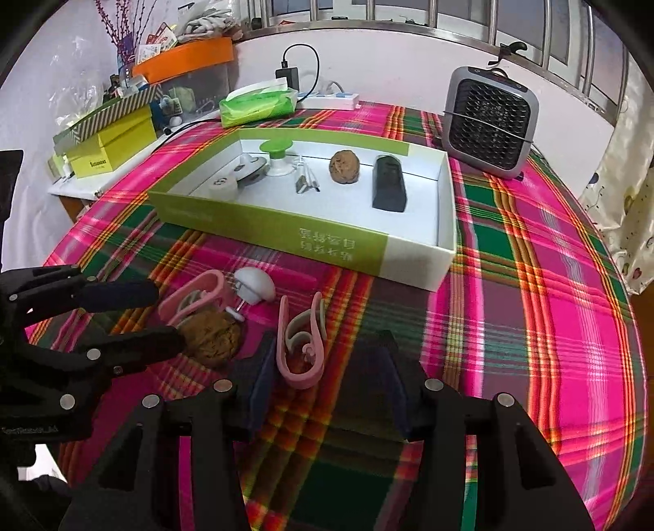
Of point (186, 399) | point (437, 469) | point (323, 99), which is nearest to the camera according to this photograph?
point (437, 469)

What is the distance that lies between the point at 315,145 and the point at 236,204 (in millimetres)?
144

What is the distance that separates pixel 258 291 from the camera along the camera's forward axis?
131mm

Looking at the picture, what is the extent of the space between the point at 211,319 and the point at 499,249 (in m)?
0.210

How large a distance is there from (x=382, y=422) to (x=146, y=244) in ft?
0.744

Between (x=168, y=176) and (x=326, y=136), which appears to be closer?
(x=168, y=176)

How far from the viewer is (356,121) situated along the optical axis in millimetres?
359

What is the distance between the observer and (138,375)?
111 millimetres

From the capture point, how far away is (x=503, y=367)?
0.364ft

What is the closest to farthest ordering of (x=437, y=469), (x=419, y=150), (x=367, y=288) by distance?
1. (x=437, y=469)
2. (x=367, y=288)
3. (x=419, y=150)

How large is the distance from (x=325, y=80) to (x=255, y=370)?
2.124ft

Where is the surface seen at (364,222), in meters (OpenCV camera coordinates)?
(0.030, -0.039, 0.186)

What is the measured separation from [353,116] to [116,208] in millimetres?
407

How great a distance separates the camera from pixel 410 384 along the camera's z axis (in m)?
0.078

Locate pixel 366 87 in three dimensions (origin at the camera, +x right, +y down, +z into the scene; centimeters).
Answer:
(9.7, -44.1, 46.8)

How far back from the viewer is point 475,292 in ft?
0.473

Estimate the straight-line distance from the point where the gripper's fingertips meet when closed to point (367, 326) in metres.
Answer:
0.023

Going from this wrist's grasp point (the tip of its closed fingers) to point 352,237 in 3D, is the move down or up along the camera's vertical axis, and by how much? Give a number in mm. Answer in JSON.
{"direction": "up", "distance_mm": 56}

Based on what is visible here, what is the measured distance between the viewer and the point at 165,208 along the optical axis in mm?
179

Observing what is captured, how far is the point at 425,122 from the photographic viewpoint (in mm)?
388

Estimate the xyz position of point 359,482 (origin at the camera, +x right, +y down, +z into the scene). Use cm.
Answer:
(1.5, 9.2, 8.2)

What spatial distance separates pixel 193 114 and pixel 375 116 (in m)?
0.447

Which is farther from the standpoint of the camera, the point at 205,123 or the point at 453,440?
the point at 205,123

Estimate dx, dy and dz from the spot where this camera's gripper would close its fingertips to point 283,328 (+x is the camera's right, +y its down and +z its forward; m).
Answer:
(-0.021, -0.011, -0.013)

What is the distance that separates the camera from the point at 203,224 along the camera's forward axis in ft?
0.574

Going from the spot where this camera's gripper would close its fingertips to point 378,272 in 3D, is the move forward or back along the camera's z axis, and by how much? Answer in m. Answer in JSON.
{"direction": "forward", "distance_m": 0.020}

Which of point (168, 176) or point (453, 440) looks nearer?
point (453, 440)
